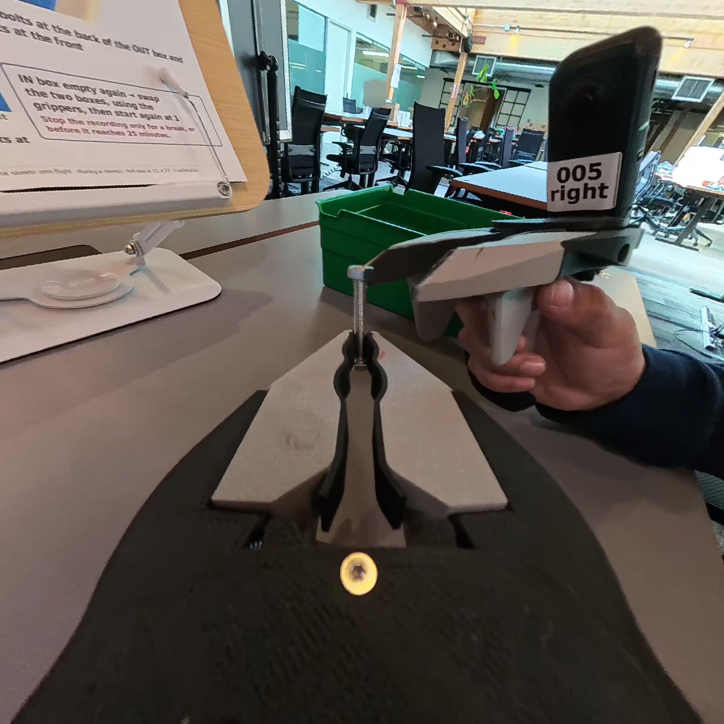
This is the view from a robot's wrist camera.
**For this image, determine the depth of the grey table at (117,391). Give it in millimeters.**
229 millimeters

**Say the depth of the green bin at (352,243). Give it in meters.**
0.347 meters

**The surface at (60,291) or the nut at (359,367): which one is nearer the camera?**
The nut at (359,367)

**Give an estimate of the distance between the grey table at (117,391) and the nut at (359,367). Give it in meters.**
0.206 meters

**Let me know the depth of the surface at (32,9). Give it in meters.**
0.189 meters

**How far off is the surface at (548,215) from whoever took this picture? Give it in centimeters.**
20.9 centimeters

